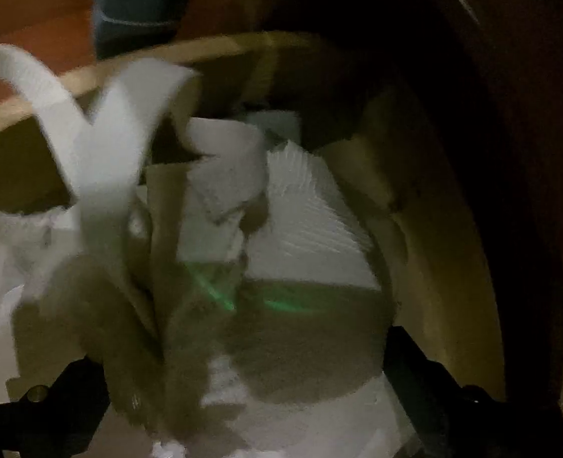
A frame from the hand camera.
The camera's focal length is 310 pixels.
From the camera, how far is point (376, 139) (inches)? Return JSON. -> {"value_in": 8.0}
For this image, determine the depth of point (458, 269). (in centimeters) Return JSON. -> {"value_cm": 18.9}
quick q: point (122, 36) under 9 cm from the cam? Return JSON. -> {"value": false}
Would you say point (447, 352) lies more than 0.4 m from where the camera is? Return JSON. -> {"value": false}
